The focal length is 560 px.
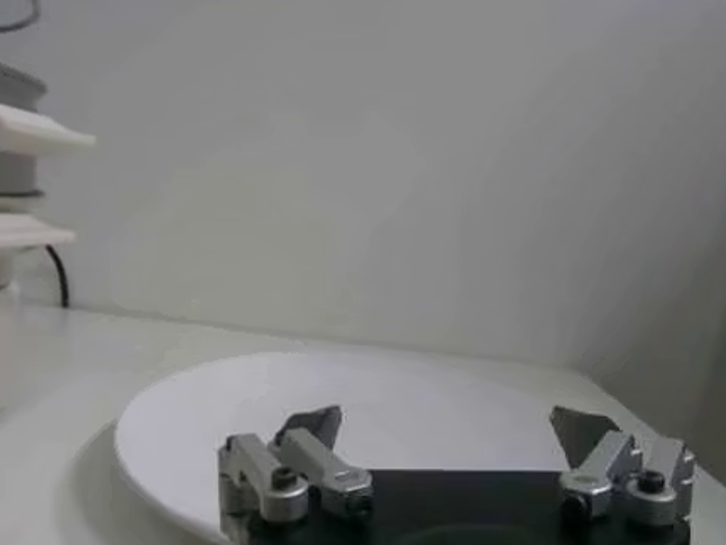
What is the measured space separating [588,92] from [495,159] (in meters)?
0.15

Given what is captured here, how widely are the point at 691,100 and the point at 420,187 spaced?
14.89 inches

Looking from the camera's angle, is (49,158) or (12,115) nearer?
(12,115)

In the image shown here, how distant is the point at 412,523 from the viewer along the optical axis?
13.6 cm

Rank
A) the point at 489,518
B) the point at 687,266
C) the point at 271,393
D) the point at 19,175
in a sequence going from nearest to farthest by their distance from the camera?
1. the point at 489,518
2. the point at 19,175
3. the point at 271,393
4. the point at 687,266

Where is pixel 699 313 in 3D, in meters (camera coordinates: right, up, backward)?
(0.479, -0.059, -0.738)

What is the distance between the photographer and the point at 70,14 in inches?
25.48

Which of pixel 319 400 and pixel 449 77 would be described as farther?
pixel 449 77

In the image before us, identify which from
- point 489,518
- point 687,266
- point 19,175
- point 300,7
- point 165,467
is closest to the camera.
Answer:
point 489,518

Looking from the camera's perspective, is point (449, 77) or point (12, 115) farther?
point (449, 77)

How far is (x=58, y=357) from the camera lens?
20.74 inches

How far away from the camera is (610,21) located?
66.7 cm

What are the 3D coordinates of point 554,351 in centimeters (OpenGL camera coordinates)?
(26.3, -10.8, -73.5)

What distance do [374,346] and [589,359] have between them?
0.991ft

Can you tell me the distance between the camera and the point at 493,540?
12.8cm

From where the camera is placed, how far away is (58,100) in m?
0.66

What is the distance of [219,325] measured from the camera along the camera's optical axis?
0.70 meters

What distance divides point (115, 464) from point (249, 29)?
0.49 meters

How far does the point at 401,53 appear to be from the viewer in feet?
2.17

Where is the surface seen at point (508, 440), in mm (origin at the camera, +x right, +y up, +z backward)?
(121, -140, -446)

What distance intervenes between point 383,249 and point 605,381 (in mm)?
367

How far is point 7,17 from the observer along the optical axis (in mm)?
647
